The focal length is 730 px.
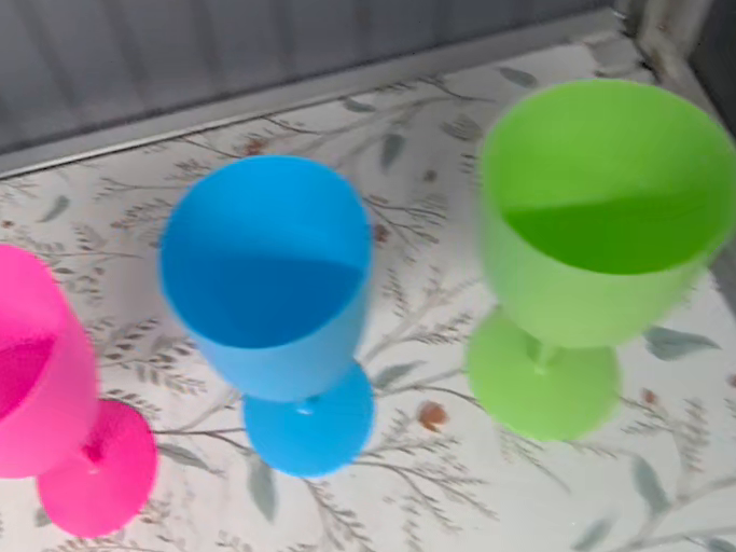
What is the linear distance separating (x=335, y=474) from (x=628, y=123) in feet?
0.712

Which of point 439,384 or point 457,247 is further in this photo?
point 457,247

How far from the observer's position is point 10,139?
53.8 cm

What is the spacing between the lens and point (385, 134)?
51.4cm

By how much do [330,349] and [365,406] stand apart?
143 mm

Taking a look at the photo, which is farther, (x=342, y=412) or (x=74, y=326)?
(x=342, y=412)

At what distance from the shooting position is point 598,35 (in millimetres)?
568

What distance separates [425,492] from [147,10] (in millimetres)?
337

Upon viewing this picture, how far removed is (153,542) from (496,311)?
228 millimetres

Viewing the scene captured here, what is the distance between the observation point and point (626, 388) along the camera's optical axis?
427mm

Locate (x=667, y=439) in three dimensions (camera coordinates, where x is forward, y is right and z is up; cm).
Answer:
(41.5, 14.0, -7.4)

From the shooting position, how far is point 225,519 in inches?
15.52

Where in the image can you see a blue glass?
(276, 297)

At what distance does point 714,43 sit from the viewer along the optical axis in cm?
55.1

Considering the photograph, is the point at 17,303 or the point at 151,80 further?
the point at 151,80

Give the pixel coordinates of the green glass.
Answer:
[599, 230]

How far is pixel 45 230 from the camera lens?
486mm

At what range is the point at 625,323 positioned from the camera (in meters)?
0.301

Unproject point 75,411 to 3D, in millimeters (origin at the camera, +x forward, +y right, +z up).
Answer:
(287, -123, -54)
